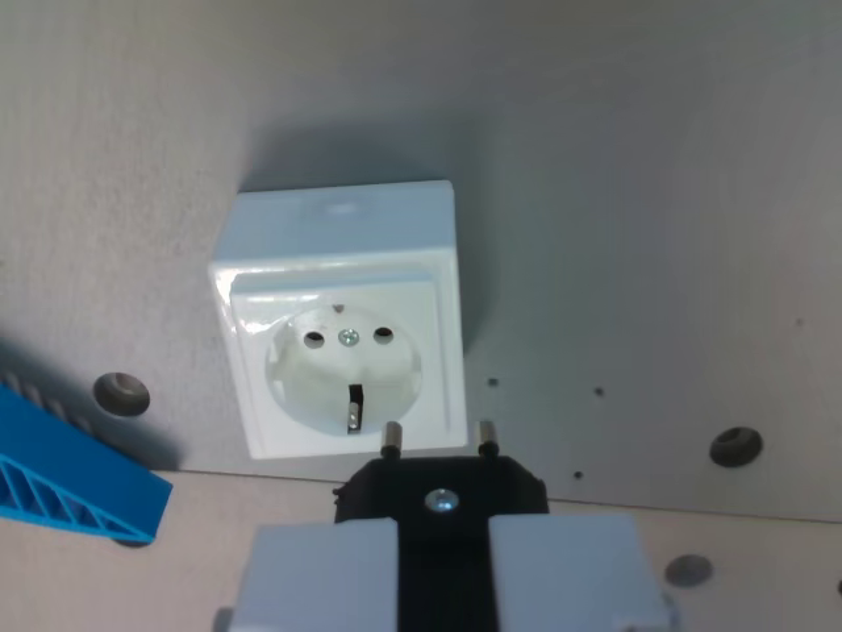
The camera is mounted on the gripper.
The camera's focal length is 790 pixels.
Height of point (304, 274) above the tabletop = 0.05 meters.
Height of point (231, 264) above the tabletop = 0.04 meters.
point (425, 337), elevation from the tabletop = 0.05 meters.
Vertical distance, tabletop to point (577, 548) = 0.14 meters.
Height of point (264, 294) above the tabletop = 0.05 meters.
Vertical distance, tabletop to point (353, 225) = 0.03 meters.
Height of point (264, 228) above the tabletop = 0.03 meters.
